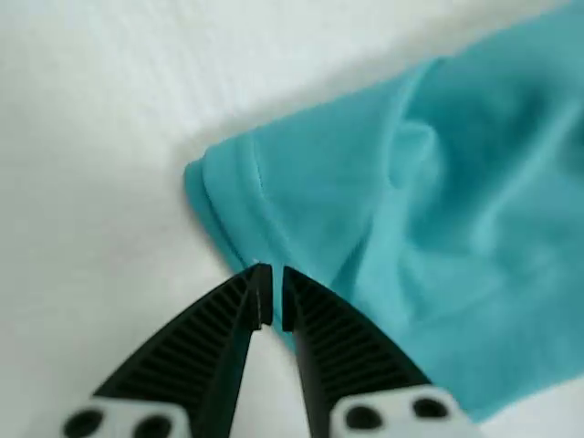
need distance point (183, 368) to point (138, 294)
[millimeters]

94 millimeters

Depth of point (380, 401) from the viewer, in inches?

3.0 inches

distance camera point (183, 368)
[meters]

0.088 meters

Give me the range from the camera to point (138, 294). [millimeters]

173 millimeters

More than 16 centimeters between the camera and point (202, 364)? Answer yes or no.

No

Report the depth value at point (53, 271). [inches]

6.6 inches

